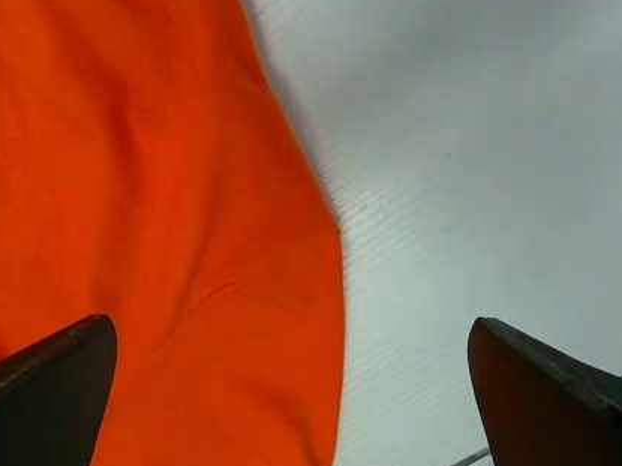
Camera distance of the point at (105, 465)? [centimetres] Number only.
29.8
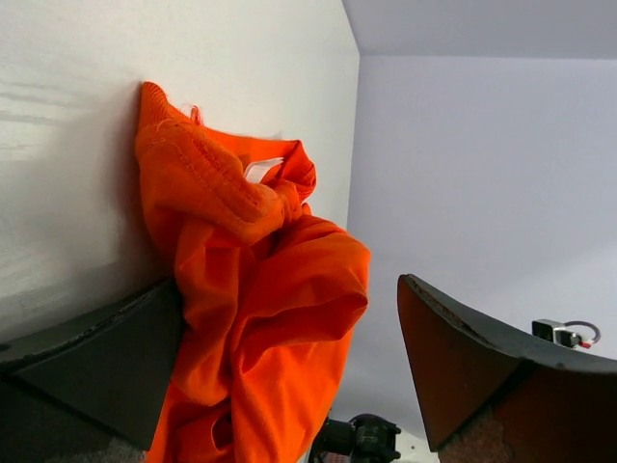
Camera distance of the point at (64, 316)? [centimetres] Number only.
10.3
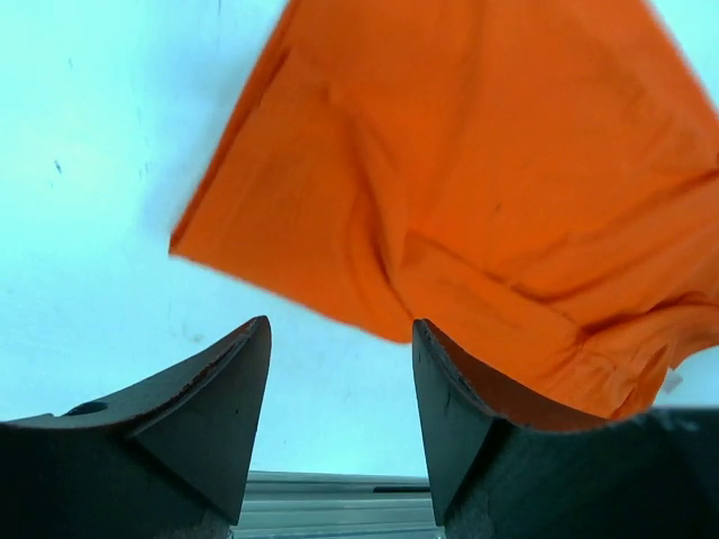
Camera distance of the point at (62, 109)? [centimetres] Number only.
21.2
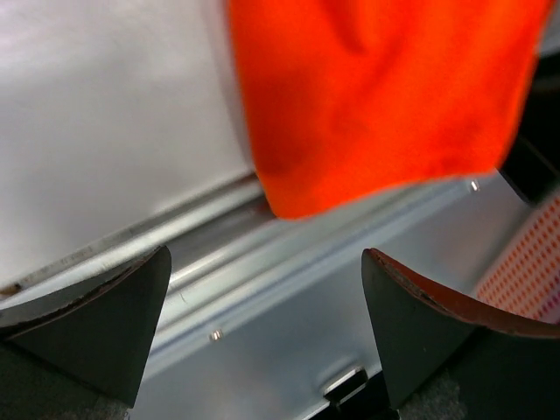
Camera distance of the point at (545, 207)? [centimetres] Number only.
39.8
